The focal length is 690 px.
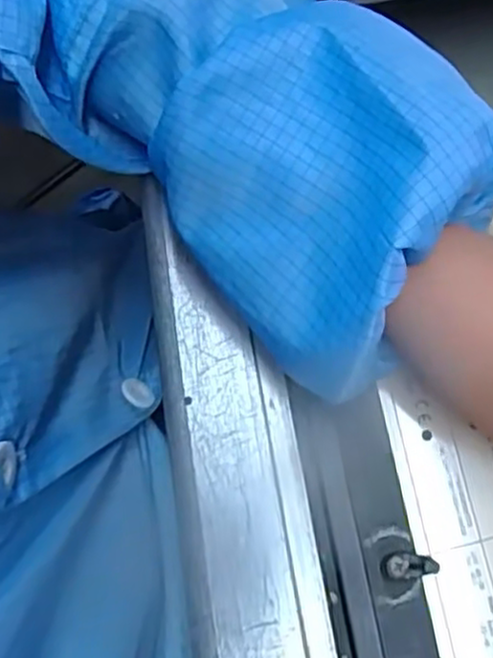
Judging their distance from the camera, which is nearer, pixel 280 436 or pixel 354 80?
pixel 354 80

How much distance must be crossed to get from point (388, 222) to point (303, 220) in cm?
4.3

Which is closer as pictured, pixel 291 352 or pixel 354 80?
pixel 354 80

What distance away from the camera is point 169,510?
453mm

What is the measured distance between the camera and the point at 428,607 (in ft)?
0.91

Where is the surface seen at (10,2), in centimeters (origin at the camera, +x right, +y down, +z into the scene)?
(-8.0, -11.0, 23.1)

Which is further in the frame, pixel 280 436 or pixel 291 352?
pixel 280 436

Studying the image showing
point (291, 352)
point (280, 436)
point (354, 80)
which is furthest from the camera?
point (280, 436)

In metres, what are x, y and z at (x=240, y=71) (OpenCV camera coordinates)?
(-0.003, -0.092, 0.237)

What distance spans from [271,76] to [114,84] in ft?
0.23

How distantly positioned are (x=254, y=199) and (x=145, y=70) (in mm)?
66

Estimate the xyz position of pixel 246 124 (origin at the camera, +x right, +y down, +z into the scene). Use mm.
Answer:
(-1, -73, 243)

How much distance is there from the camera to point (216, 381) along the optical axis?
0.29m

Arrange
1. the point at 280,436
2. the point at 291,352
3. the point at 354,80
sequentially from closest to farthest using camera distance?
the point at 354,80
the point at 291,352
the point at 280,436

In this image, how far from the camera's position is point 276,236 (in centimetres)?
25.2

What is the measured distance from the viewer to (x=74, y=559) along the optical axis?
335 millimetres

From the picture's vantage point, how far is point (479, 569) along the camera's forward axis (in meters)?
0.28

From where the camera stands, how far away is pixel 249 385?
0.965ft

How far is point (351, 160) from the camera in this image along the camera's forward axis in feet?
0.76

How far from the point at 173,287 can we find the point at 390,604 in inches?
5.83

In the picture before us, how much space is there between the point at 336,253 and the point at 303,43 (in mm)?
76

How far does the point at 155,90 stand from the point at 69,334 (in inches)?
5.98

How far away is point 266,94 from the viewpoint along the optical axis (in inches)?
9.40
